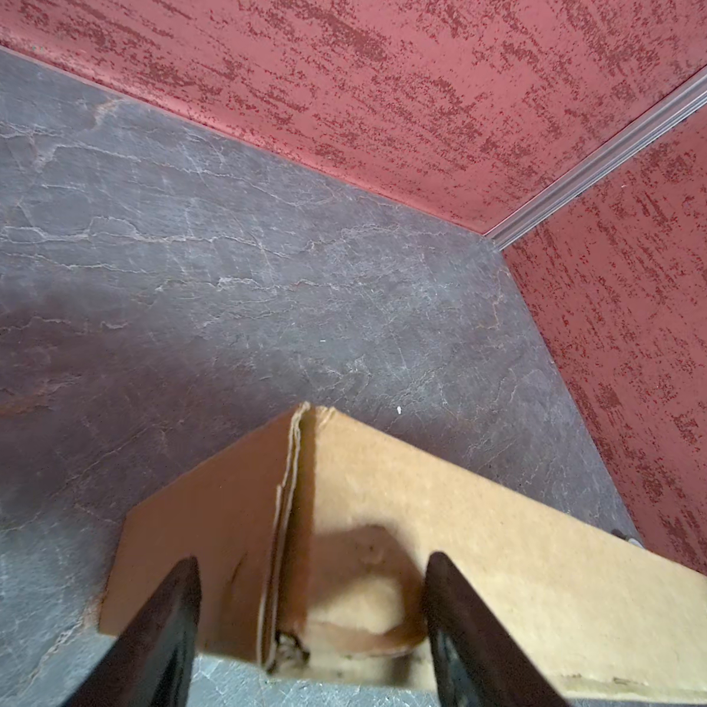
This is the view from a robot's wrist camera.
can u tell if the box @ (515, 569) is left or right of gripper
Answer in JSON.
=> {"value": "right"}
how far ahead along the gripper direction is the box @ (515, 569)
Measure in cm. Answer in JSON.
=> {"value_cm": 1.8}
